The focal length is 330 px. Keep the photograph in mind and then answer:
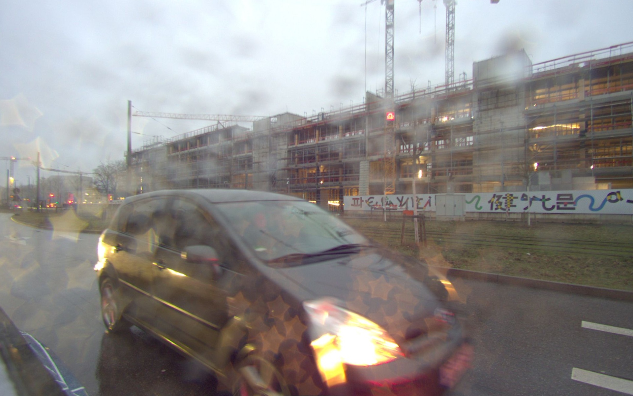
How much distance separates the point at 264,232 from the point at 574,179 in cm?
3604

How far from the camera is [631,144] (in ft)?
120

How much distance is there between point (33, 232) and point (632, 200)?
41.1m

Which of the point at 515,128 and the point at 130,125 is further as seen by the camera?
the point at 515,128

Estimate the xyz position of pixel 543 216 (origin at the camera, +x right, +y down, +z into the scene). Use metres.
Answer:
(21.95, 1.82, 31.13)

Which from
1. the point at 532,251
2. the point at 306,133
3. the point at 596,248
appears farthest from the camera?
the point at 306,133

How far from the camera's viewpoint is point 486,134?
1614 inches

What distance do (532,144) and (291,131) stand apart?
4034cm

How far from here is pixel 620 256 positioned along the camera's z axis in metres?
9.11

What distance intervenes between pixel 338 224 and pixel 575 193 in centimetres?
3479

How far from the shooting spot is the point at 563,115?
3505 cm

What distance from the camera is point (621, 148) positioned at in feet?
132

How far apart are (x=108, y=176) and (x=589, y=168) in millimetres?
48209

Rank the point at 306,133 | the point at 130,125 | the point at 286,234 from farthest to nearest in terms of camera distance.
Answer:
the point at 306,133
the point at 130,125
the point at 286,234

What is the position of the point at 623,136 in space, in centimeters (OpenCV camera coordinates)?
(3068, -575, 3237)

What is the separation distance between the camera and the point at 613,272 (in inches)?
251

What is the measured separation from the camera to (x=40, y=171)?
53.9 metres

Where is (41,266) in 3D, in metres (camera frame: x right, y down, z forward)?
(-6.28, 1.57, 7.65)

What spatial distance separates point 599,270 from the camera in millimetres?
6589

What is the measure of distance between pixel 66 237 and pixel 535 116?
46.8m

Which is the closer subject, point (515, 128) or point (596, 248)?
point (596, 248)

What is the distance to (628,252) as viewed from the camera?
1002 centimetres

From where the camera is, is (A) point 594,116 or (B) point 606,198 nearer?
(B) point 606,198
